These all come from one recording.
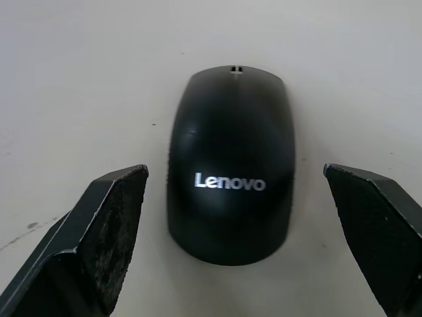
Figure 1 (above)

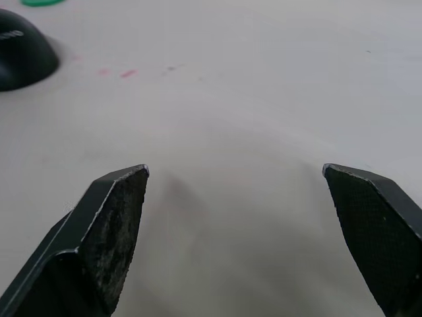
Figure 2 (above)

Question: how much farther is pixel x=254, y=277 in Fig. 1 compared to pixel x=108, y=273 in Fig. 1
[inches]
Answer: Approximately 1.3 in.

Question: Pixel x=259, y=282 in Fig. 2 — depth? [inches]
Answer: About 3.3 in from the camera.

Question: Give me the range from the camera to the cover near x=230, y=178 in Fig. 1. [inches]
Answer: That's 3.8 in.

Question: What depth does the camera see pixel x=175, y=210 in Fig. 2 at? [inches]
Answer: It's 4.2 in away.

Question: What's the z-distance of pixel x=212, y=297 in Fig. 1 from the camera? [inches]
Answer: Roughly 3.7 in from the viewpoint.

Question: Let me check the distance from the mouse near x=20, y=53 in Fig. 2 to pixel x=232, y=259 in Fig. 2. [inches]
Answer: Best guess: 7.7 in.

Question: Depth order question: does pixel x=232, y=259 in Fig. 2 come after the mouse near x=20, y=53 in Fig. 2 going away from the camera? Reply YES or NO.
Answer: NO.

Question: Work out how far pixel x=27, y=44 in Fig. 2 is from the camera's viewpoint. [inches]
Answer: Depth: 7.0 in.

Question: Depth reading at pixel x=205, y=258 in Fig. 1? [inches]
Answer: Around 3.9 in.

